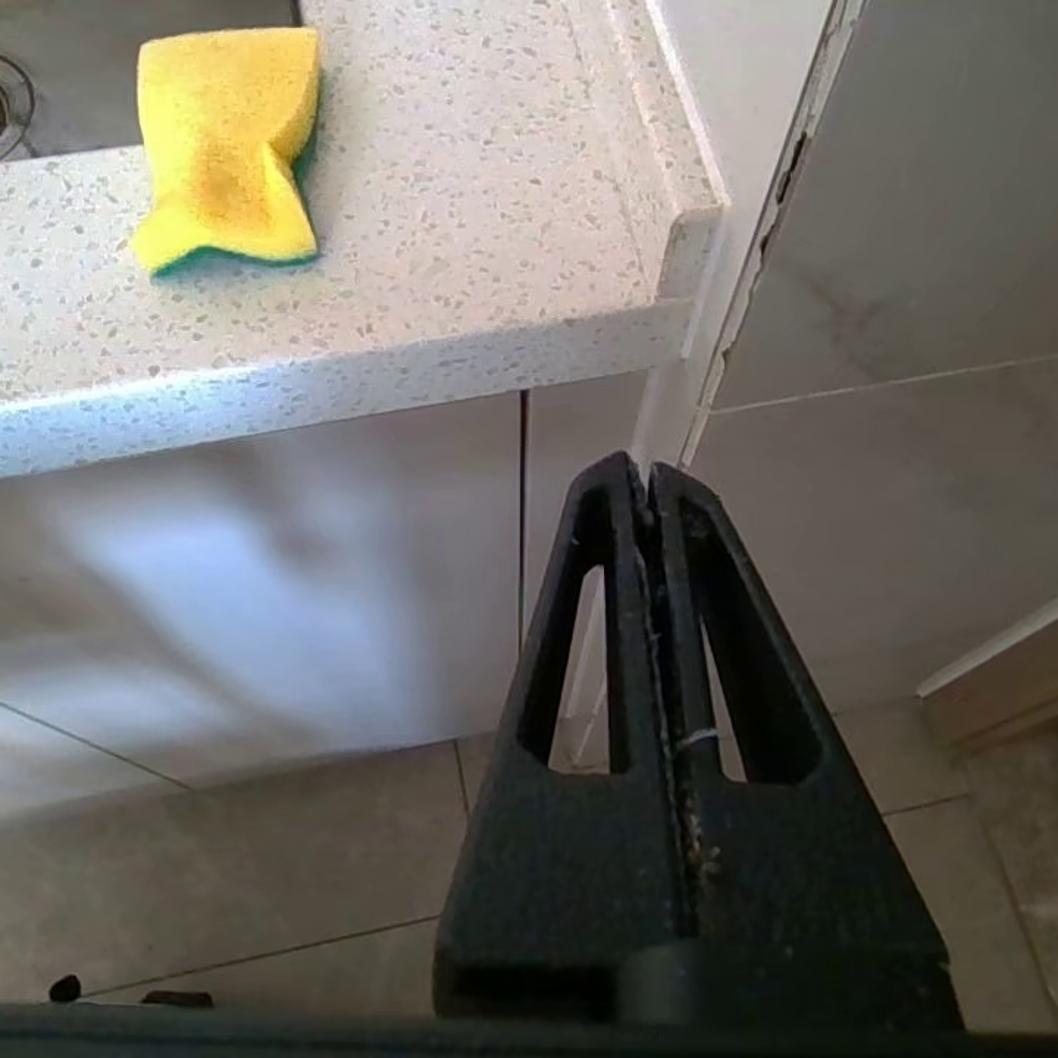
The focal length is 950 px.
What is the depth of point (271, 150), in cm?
31.6
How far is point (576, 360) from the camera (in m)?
0.337
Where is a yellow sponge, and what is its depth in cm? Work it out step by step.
Location: (225, 83)
Edges: (145, 149), (299, 151)
Span in the image = sqrt((299 - 145)^2 + (151 - 149)^2) = 154 px
Real span ≈ 5.1 cm
Distance from the camera = focal length * real span / span in the image = 950 * 5.1 / 154 = 31.5 cm
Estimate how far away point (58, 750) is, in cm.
84.1
